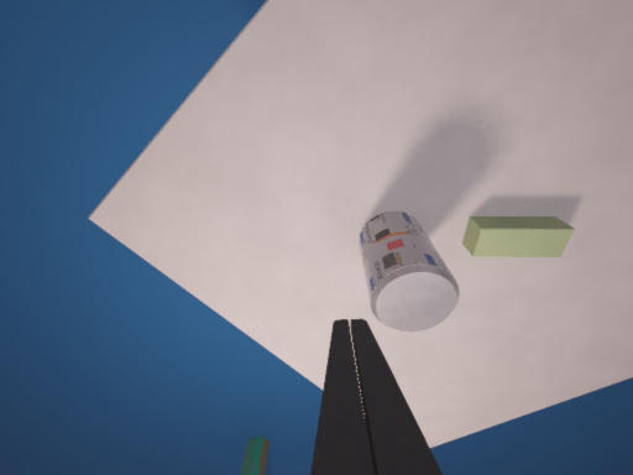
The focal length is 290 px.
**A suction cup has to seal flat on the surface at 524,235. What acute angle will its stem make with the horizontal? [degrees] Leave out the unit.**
88

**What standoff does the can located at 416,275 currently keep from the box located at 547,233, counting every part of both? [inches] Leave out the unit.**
1.8

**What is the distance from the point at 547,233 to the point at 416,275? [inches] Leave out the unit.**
6.9

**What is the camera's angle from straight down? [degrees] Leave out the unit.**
30

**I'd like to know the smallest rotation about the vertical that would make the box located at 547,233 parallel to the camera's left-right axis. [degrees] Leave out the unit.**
1

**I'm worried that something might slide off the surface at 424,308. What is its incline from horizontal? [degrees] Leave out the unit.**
0

